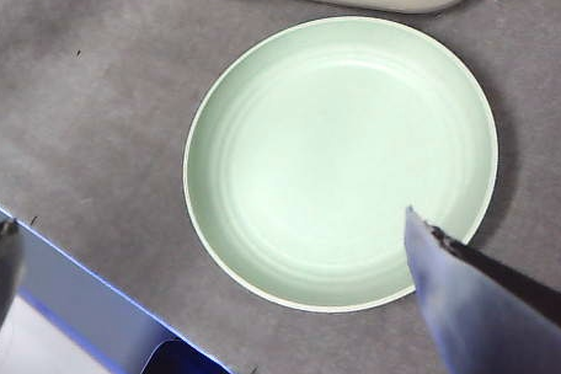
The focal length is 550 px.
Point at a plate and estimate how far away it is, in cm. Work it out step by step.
Location: (347, 121)
Endpoints: (222, 266), (456, 58)
Span in the image = √((456 − 222)² + (266 − 58)²) = 313 px
Physical span ≈ 19.9 cm
Depth = focal length × physical span ÷ span in the image = 550 × 19.9 ÷ 313 = 35.0 cm
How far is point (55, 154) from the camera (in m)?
0.47
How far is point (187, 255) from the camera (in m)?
0.39
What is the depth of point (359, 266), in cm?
34.0
